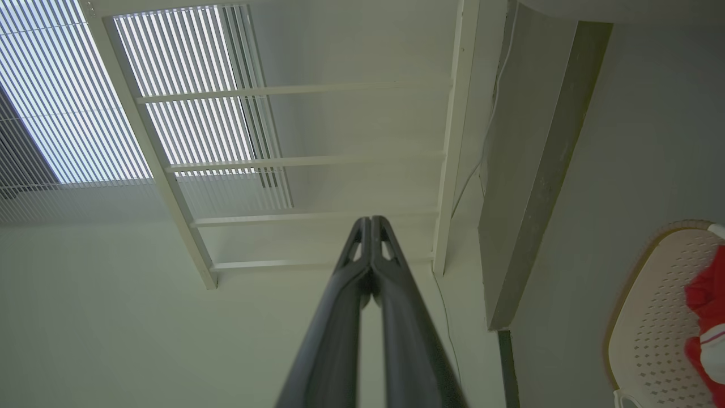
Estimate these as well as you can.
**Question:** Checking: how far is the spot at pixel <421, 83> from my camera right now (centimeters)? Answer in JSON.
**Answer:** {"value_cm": 68.8}

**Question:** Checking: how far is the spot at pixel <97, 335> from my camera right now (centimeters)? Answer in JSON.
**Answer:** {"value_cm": 99.4}

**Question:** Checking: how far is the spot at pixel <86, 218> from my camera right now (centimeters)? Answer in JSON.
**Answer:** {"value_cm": 114.9}

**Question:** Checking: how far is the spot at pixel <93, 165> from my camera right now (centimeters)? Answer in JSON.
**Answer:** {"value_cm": 104.5}

